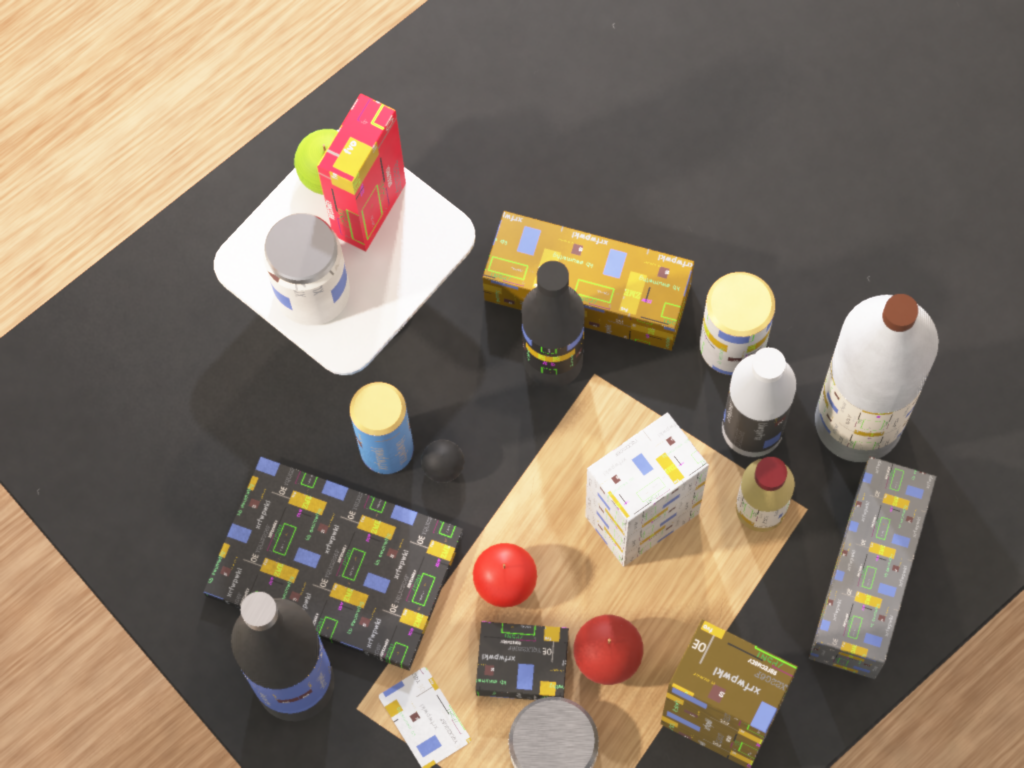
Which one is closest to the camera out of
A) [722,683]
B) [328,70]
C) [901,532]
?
[722,683]

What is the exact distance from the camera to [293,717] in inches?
89.86

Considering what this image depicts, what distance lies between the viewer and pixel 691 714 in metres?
2.183

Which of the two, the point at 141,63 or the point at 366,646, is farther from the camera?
the point at 141,63

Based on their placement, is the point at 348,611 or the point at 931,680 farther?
the point at 931,680

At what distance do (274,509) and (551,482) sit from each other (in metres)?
0.275

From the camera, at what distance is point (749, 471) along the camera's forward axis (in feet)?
7.469

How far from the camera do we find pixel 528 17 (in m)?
2.541

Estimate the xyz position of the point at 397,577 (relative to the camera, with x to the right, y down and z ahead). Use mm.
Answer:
(-111, 188, 2326)

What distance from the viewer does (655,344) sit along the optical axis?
7.915ft

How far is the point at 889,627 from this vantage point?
2246 mm

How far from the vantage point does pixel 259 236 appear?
2.347m

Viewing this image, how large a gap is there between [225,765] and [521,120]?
1.017 metres

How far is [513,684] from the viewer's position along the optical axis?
228.0 centimetres

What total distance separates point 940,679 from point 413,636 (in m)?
1.016

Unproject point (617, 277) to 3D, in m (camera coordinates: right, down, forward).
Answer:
(0.105, -0.106, 2.374)

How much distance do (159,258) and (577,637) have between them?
1.941 feet
